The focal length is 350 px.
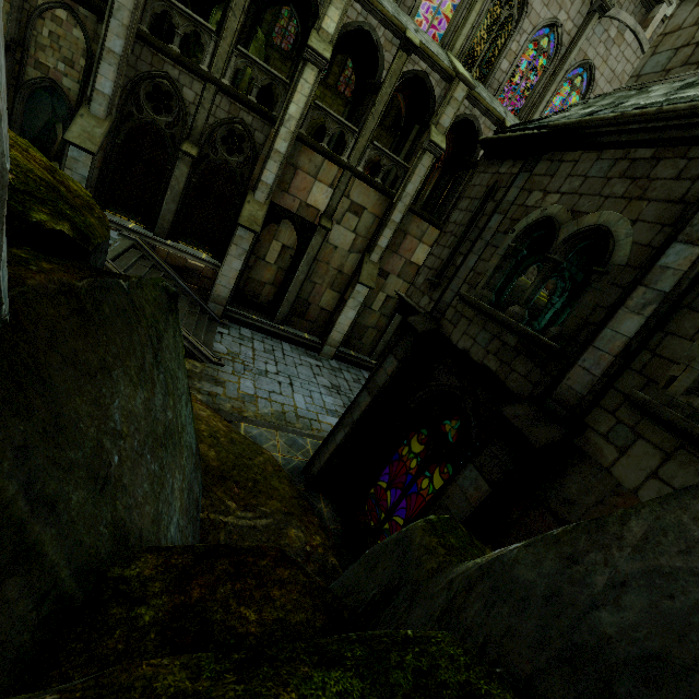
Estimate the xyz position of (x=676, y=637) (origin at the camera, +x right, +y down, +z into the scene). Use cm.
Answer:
(98, 86, 104)

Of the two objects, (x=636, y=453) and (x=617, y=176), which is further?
(x=617, y=176)

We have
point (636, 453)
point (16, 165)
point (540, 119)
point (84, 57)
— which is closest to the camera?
point (16, 165)

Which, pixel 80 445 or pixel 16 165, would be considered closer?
pixel 80 445

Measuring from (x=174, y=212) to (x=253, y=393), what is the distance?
27.9 ft

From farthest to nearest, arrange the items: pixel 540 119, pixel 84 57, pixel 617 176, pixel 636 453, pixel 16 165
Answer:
1. pixel 84 57
2. pixel 540 119
3. pixel 617 176
4. pixel 636 453
5. pixel 16 165

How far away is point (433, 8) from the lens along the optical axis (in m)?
27.1

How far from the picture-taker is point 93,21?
11.7m

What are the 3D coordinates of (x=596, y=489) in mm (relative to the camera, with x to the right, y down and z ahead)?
(2969, 1685, 4195)

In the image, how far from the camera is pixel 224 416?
1040 cm

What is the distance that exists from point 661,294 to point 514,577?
13.9 feet

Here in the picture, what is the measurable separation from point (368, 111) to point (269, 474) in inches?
602

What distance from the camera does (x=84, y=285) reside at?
7.35ft

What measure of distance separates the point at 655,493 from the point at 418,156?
16106mm

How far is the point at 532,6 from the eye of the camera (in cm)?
1756

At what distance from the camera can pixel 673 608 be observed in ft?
3.59

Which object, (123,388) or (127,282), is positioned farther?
(127,282)

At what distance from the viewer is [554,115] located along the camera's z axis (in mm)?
7805

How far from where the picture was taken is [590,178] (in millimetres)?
5691

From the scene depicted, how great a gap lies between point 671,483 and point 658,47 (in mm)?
8831

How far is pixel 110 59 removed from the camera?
1185 centimetres

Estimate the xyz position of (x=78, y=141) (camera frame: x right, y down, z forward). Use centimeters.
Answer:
(-932, -714, 1200)

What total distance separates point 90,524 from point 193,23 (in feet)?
54.9
